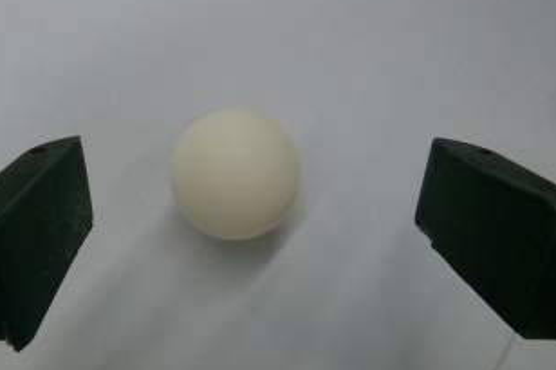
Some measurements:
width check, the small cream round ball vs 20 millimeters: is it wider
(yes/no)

Yes.

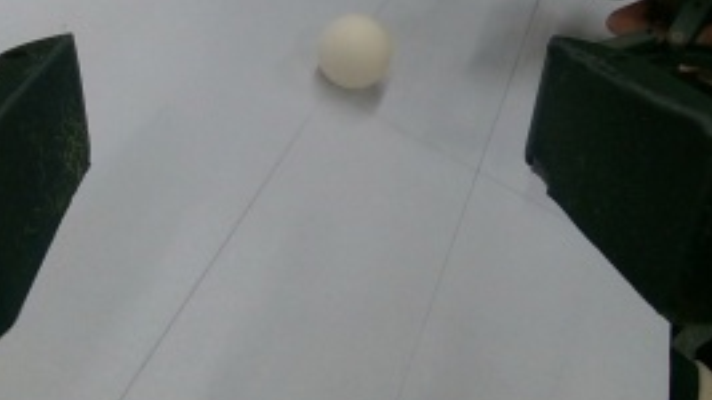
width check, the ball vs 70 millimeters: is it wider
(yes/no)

No.

